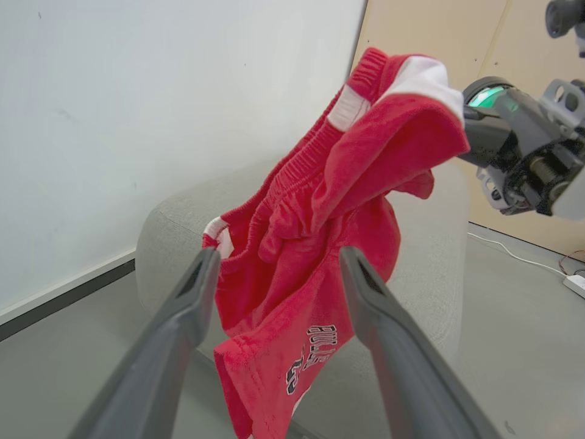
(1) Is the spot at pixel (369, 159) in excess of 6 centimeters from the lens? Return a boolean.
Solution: True
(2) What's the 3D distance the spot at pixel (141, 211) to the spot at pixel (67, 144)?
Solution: A string stretched from the spot at pixel (141, 211) to the spot at pixel (67, 144) would measure 26.0 centimeters.
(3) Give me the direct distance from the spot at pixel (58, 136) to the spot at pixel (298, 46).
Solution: Between the spot at pixel (58, 136) and the spot at pixel (298, 46), the distance is 94.7 centimeters.
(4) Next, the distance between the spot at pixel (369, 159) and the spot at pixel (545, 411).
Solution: The spot at pixel (369, 159) and the spot at pixel (545, 411) are 96.0 centimeters apart.
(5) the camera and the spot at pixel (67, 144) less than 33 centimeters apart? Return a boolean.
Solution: False
